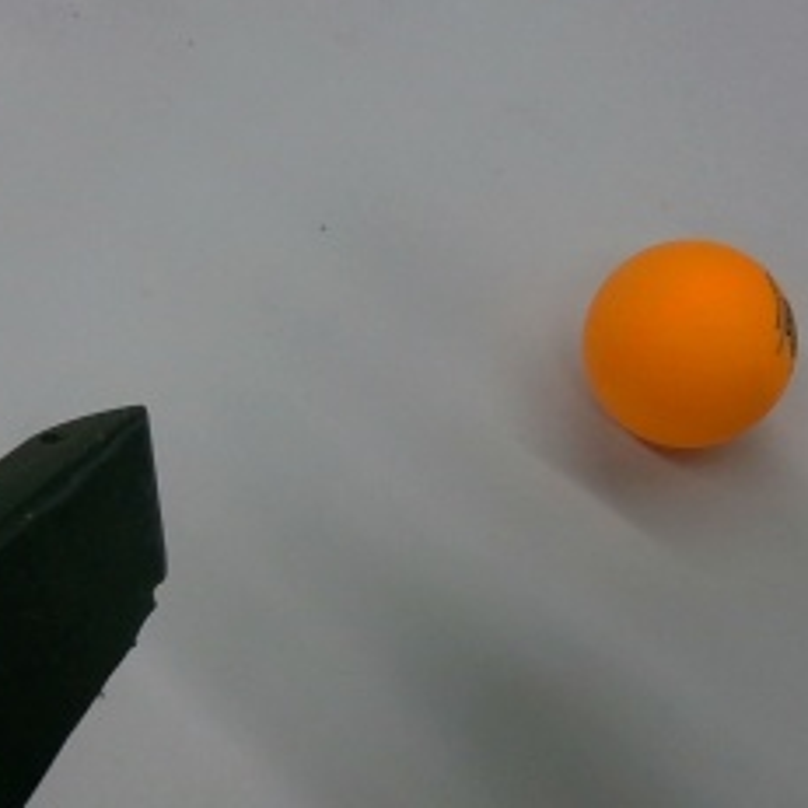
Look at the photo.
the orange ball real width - 38 millimeters
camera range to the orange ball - 131 millimeters
